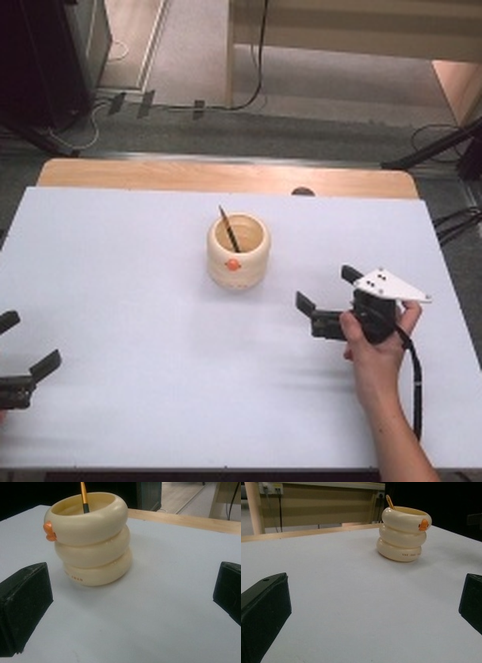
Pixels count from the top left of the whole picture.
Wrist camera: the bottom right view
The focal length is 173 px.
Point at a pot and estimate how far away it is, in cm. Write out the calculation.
Position in the image: (403, 533)
Endpoints: (381, 524), (425, 540)
Apparent size = √((425 − 381)² + (540 − 524)²) = 47 px
True size ≈ 9.7 cm
Depth = focal length × true size ÷ apparent size = 173 × 9.7 ÷ 47 = 35.7 cm
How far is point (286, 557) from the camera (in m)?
0.33
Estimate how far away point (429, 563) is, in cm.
39.0
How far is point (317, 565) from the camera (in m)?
0.32
